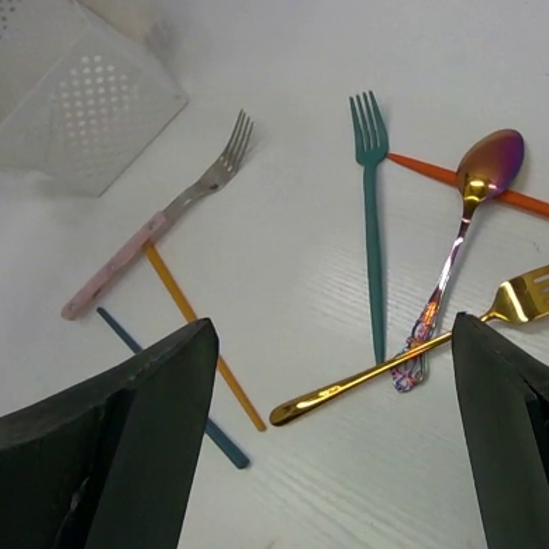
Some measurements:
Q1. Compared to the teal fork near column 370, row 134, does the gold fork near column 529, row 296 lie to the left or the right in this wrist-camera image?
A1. right

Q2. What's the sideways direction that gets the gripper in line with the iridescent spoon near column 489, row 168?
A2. right

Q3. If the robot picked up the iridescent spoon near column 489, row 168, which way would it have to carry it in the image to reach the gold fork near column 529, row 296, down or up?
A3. down

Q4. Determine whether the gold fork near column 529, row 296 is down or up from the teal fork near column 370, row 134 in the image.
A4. down

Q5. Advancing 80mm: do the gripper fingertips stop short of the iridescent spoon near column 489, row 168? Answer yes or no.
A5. Yes

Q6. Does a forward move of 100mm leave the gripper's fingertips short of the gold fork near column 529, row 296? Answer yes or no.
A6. No

